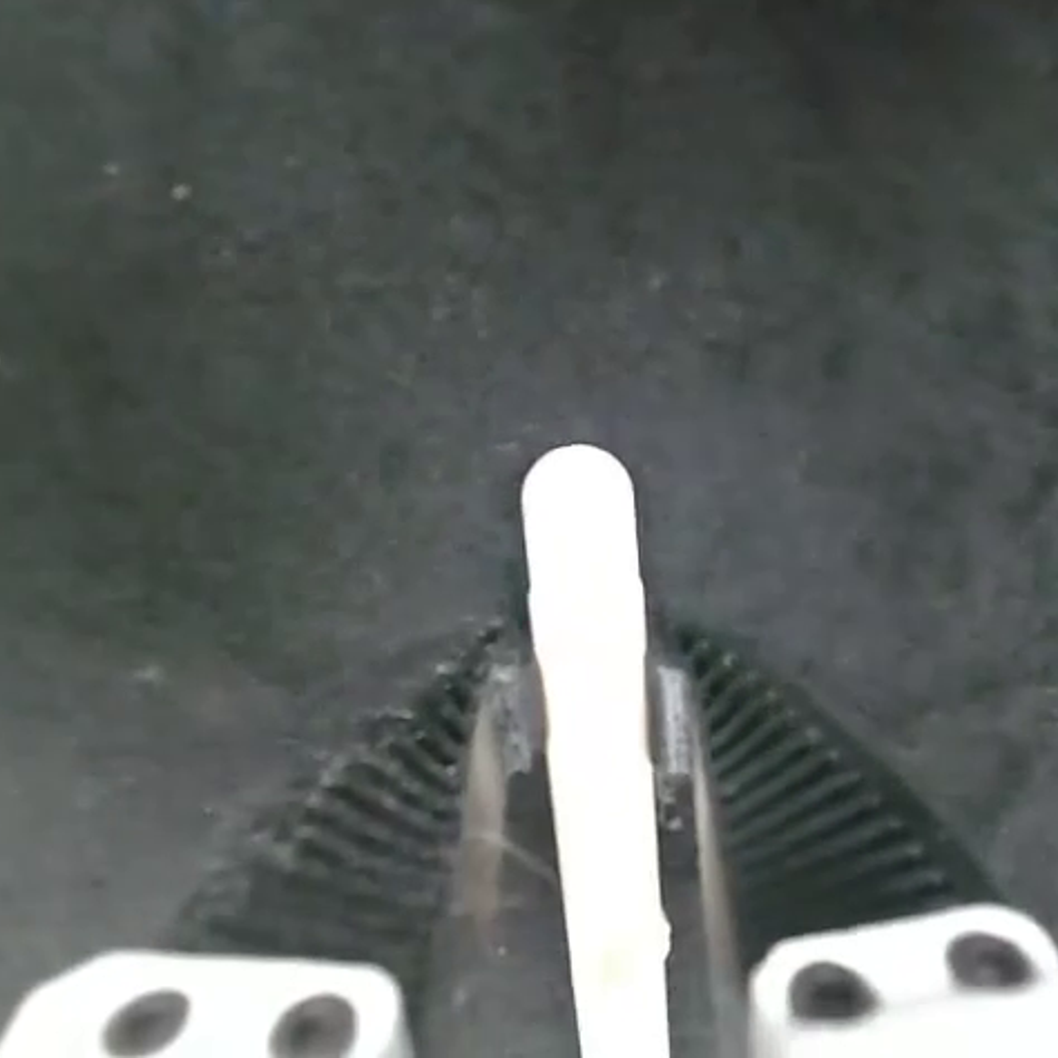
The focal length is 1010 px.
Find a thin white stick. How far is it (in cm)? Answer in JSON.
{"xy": [581, 534], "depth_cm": 11.6}
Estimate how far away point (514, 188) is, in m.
0.100
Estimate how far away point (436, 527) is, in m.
0.115
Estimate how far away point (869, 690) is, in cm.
12.4
